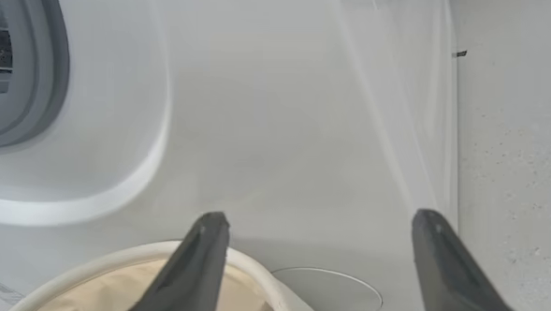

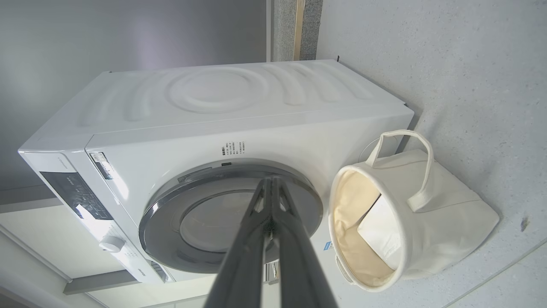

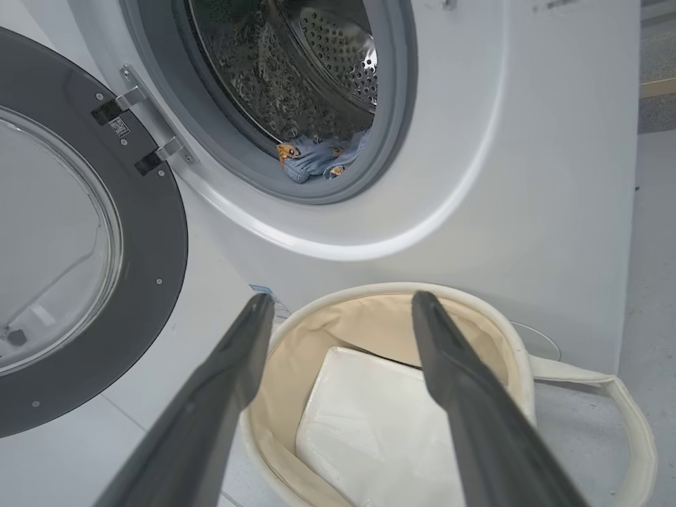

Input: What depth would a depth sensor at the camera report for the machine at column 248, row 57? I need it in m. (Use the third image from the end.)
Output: Somewhere near 0.227m.
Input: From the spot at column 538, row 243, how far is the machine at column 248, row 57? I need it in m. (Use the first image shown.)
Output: The distance is about 0.396m.
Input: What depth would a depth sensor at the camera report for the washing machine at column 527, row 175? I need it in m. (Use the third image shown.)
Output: The camera is 0.262m from the washing machine at column 527, row 175.
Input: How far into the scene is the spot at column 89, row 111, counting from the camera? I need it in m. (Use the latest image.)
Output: Depth: 0.414m.
